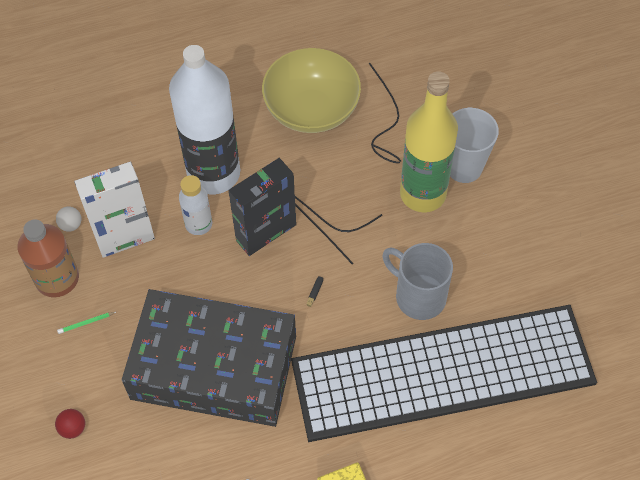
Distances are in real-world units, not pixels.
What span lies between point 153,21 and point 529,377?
913mm

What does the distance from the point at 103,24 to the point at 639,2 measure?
0.957m

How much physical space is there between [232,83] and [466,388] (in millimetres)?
673

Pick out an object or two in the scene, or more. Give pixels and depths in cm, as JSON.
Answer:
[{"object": "keyboard", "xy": [441, 372], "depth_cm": 167.2}]

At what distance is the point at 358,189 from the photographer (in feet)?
6.052

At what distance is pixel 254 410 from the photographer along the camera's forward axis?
160.6cm

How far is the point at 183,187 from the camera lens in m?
1.708

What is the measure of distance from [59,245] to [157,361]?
23.0 centimetres

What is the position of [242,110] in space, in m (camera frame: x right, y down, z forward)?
(-0.131, -0.219, 1.922)

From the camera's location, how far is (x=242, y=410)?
1.616 metres

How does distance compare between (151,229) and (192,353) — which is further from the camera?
(151,229)

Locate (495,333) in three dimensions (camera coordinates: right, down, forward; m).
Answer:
(0.263, 0.140, 1.702)

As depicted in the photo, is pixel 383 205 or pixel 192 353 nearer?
pixel 192 353

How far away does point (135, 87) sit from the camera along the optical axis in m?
1.946

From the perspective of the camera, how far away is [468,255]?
1785 millimetres

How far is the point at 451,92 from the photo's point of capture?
1.936 meters

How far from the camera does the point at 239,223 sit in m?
1.719
